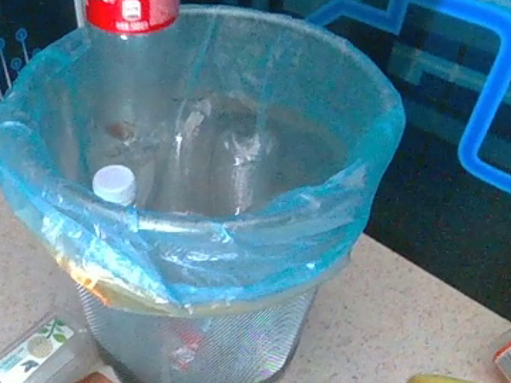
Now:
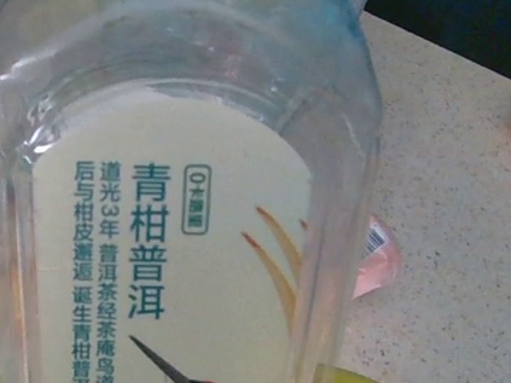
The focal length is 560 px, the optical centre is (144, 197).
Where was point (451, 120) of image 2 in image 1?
[430, 362]
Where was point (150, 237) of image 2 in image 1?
out of view
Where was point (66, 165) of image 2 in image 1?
out of view
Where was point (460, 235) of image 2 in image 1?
out of view
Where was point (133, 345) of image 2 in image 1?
out of view
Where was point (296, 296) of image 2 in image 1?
moved
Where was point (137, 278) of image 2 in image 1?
out of view
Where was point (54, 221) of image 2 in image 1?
out of view
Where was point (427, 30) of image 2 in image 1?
[411, 254]
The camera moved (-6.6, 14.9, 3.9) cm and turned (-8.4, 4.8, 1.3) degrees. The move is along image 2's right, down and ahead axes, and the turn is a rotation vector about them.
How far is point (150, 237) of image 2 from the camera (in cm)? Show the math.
Match in image 1: out of view, so can't triangulate
Depth by eye: about 6.7 cm
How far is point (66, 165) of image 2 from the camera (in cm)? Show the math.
Match in image 1: out of view, so can't triangulate
Depth by eye: about 6.6 cm
